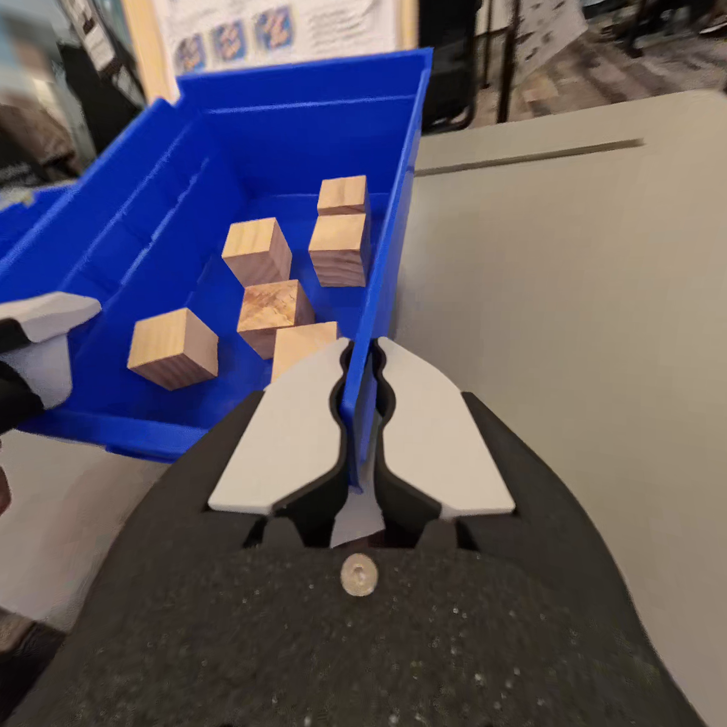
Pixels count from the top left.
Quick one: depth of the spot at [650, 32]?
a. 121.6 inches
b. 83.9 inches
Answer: a
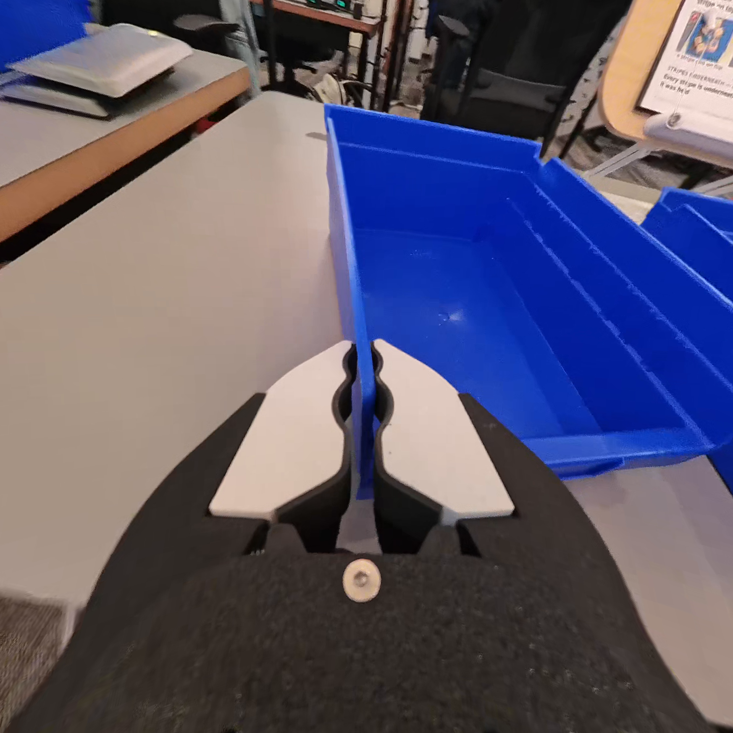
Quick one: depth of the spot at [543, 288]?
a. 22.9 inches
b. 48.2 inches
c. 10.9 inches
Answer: c
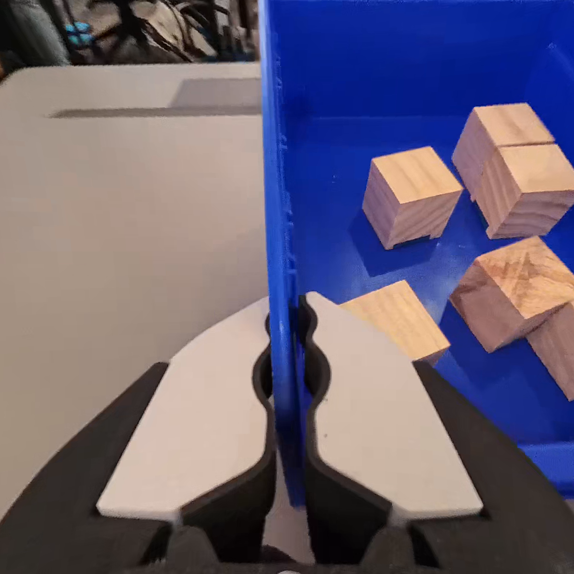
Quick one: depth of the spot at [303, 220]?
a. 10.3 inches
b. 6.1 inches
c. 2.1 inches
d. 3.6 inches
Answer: a
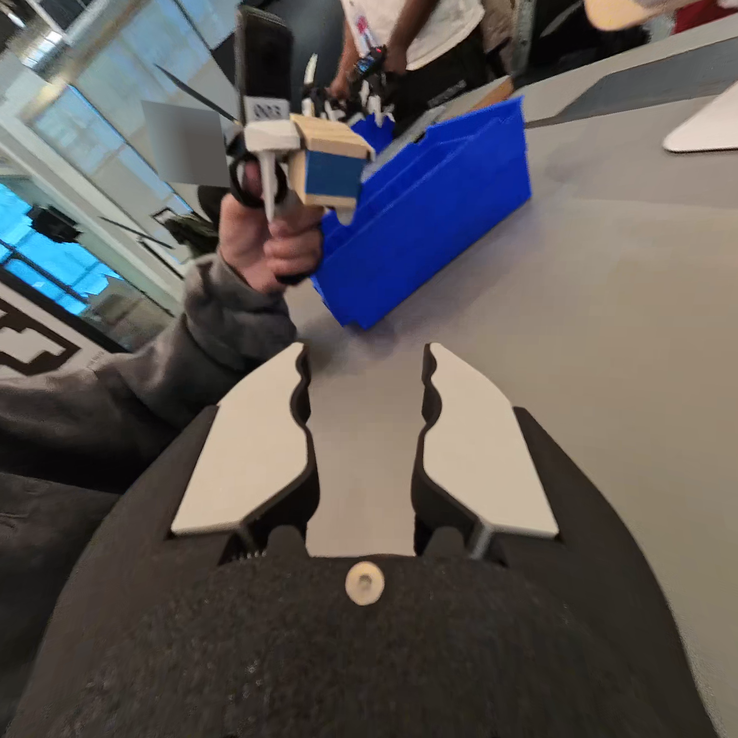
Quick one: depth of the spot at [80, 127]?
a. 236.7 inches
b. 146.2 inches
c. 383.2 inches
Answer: b
